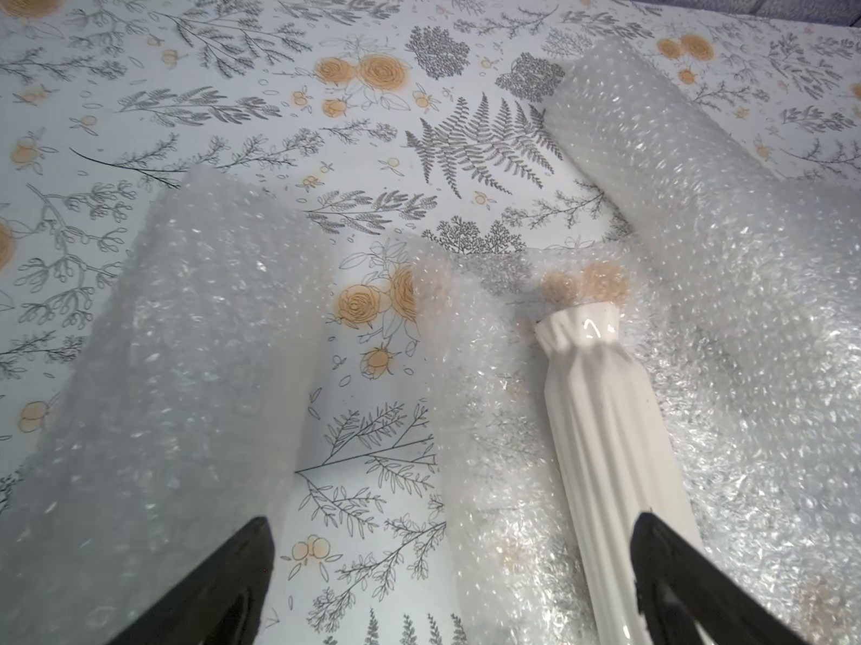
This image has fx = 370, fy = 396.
Query: how far forward must the claw go to be level with the bubble wrap at (165, 457)
Answer in a sentence.
Result: The bubble wrap at (165, 457) lies ahead of the gripper tips, along the gripper axis, by 3.6 centimeters.
Query: Check whether the bubble wrap at (165, 457) lies right of the TCP. Yes or no?
Result: No
